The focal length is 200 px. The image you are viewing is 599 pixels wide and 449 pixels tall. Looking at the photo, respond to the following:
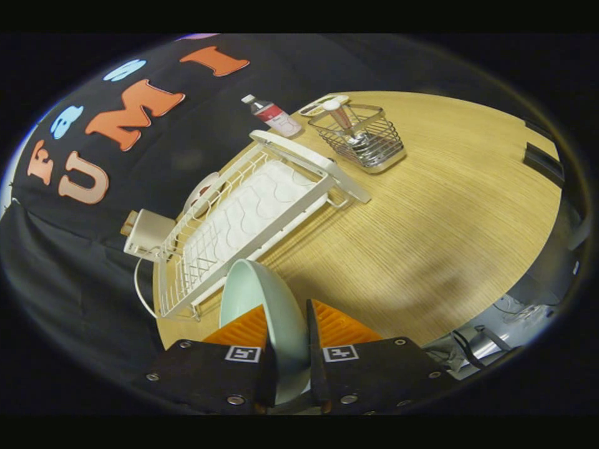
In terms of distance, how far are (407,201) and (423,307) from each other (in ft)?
0.43

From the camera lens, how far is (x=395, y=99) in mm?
304

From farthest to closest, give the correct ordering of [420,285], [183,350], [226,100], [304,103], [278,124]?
[304,103] > [226,100] > [278,124] > [420,285] > [183,350]

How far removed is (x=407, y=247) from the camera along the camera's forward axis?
0.18 metres

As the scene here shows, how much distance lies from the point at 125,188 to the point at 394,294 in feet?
3.10

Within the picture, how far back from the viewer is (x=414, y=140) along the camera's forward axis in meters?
0.24

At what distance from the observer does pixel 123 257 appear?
708 mm

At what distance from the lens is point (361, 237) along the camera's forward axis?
0.22 metres

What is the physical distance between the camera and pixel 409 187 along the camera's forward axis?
21.1 cm

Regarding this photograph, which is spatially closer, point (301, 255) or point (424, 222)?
point (424, 222)

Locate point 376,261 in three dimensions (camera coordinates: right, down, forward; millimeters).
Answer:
(81, 44, 197)

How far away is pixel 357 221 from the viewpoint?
0.764 feet

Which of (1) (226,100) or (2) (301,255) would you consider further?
(1) (226,100)

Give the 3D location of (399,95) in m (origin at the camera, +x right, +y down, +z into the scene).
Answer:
(0.226, -0.327, 0.306)

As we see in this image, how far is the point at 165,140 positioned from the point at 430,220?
2.708 feet

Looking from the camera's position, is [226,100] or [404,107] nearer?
[404,107]

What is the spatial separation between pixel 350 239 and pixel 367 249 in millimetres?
26

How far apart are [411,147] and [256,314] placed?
0.971 feet

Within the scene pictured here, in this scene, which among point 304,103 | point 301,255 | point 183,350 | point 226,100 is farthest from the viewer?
point 304,103

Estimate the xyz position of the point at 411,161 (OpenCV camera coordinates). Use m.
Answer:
(0.150, -0.096, 0.225)

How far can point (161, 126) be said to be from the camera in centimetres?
51.6

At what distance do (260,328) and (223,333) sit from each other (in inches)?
0.84

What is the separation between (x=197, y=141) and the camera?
2.086ft
